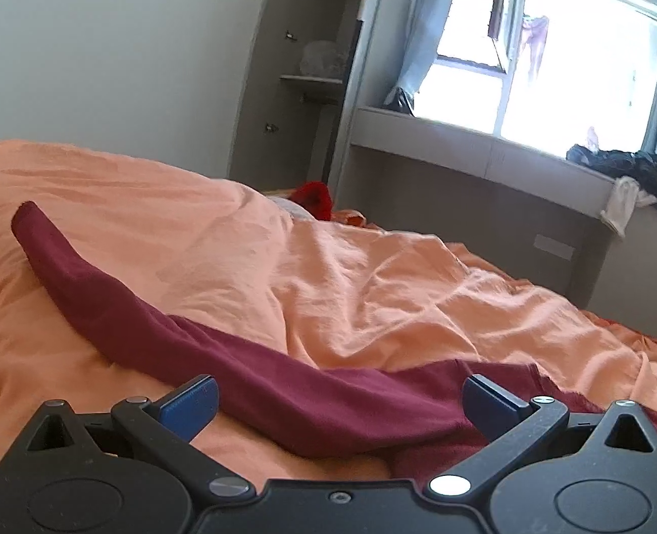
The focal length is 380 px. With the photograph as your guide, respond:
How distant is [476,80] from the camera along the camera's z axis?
6.801 ft

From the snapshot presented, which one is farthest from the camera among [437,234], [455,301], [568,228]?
[437,234]

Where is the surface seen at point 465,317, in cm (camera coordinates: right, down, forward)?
(19.4, 7.0, 51.0)

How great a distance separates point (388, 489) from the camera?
5.8cm

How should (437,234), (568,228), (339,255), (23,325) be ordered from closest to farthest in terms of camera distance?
1. (23,325)
2. (339,255)
3. (568,228)
4. (437,234)

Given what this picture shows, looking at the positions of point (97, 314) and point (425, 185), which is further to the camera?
point (425, 185)

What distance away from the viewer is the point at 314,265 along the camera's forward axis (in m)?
0.62

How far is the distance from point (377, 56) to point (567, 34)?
1.45m

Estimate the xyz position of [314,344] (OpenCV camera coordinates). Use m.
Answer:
(-0.016, 0.088, 0.427)

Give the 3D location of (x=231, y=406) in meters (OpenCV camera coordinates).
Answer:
(-0.065, 0.090, 0.230)

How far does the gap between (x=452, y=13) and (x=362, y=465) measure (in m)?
2.66

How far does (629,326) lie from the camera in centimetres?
136.3

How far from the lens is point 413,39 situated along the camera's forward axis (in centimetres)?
192.5

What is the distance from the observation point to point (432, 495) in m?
0.06

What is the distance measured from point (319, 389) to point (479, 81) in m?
2.39

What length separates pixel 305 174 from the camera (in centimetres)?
248.8

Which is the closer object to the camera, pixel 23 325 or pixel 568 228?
pixel 23 325

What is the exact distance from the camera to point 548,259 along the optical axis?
1.95 metres

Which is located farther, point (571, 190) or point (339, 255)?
point (571, 190)

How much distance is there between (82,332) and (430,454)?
0.942ft

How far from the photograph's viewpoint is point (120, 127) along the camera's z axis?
51.20 inches

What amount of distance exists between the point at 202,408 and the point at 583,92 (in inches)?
106.46

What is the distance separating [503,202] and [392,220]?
696 millimetres
